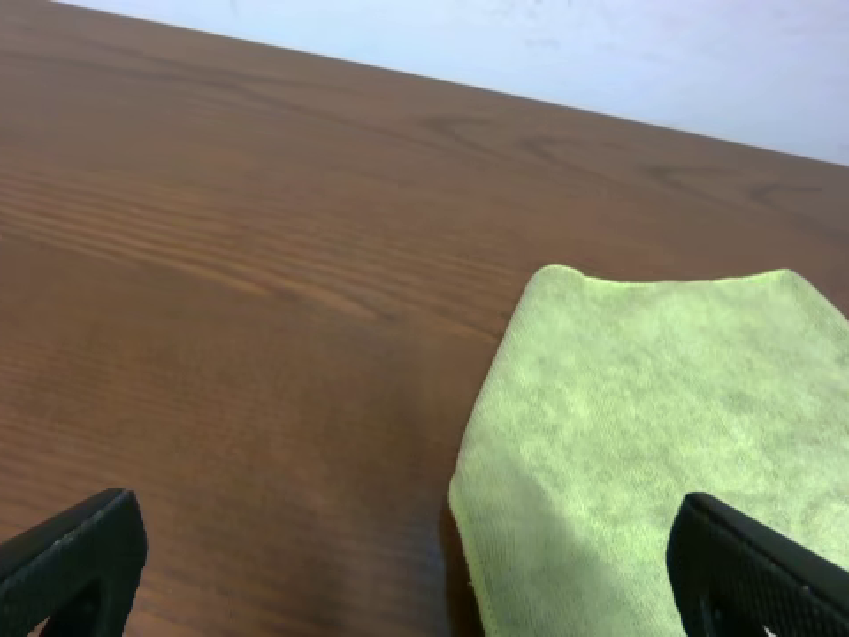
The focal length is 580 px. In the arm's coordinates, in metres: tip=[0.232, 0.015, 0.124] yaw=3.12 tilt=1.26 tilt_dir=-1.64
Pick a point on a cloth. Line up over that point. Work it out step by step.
Cloth: pixel (671, 390)
Going straight down, the gripper lands: below the picture
Error right in the picture ~ 0.170 m
Error up in the picture ~ 0.157 m
Picture right, in the arm's axes = (cos(yaw), sin(yaw)) = (cos(3.12), sin(3.12)) = (-1.000, 0.022)
Picture up, in the arm's axes = (-sin(yaw), cos(yaw)) = (-0.022, -1.000)
Move = error right * picture right + error up * picture up = 0.170 * (-1.000, 0.022) + 0.157 * (-0.022, -1.000) = (-0.173, -0.153) m
Goal = tip + move = (0.232, 0.015) + (-0.173, -0.153) = (0.059, -0.138) m
Length of the move = sqrt((-0.173)**2 + (-0.153)**2) = 0.231 m
Lined up already (within 0.02 m)? 0.231 >= 0.02, so no
